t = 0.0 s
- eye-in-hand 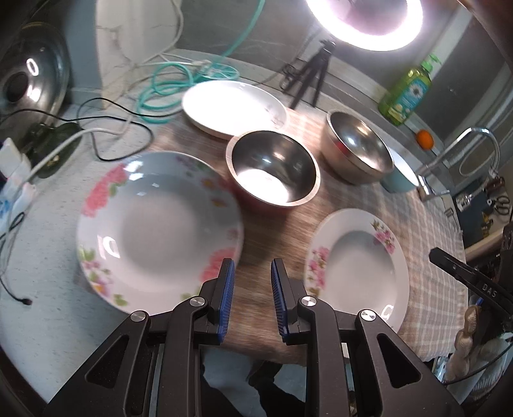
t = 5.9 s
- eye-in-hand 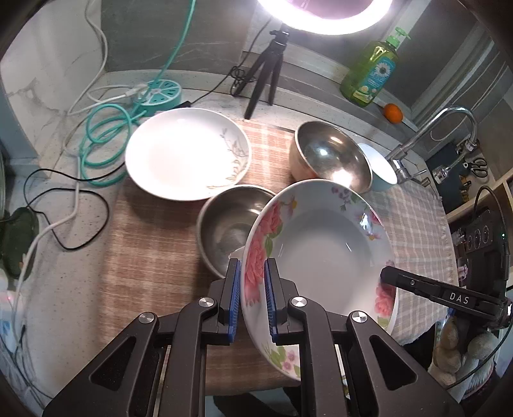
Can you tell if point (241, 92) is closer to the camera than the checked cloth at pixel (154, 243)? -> No
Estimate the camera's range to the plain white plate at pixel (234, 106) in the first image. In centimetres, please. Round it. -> 33 cm
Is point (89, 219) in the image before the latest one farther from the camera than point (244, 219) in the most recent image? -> No
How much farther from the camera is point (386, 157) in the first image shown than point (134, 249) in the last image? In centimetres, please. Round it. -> 8 cm
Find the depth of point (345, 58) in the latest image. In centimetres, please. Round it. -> 41 cm
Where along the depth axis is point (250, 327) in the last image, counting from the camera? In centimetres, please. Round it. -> 10 cm
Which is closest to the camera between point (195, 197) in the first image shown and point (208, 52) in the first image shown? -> Point (195, 197) in the first image shown
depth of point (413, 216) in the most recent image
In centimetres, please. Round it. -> 39 cm
